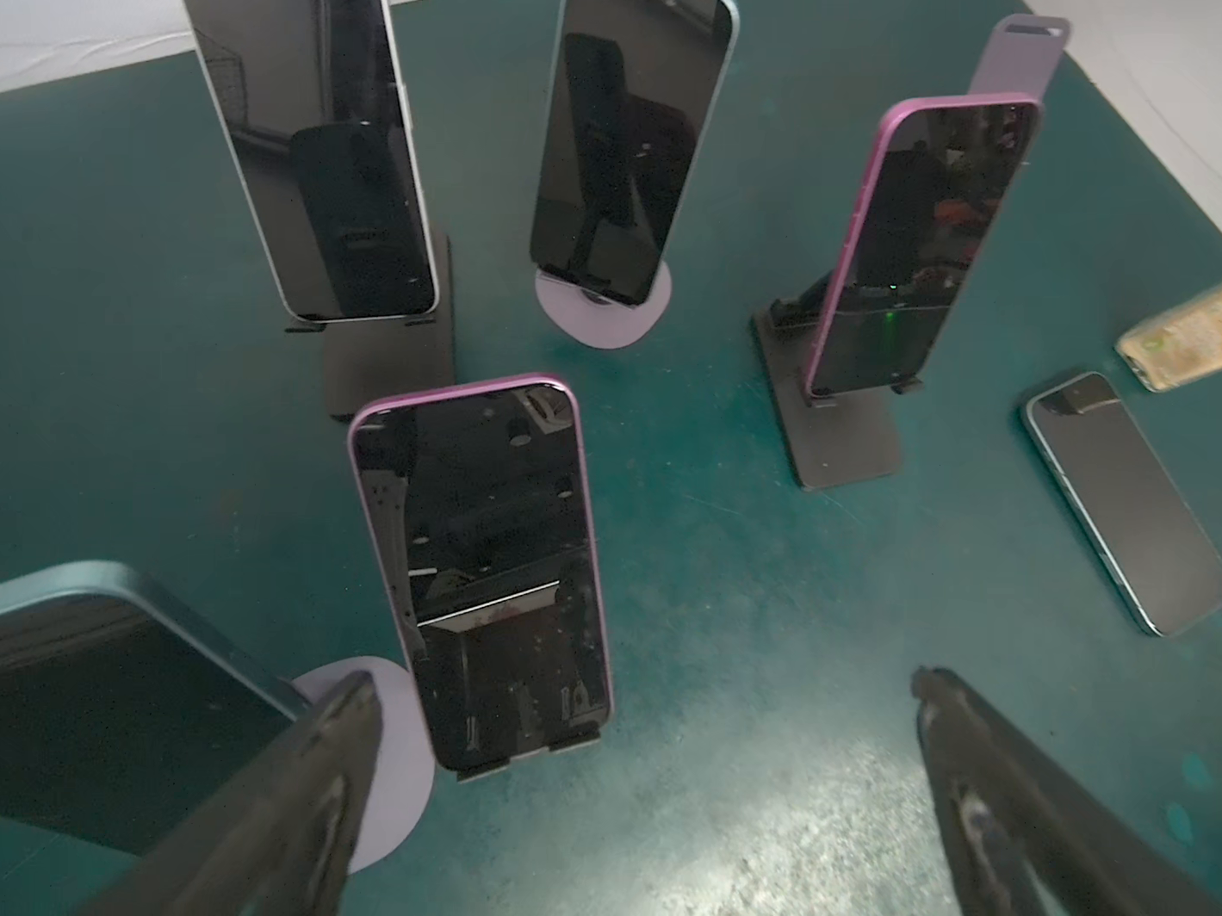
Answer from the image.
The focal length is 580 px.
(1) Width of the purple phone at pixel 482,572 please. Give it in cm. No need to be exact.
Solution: For the purple phone at pixel 482,572, the width is 7 cm.
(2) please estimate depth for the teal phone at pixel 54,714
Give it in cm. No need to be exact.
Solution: The camera depth at the teal phone at pixel 54,714 is 14 cm.
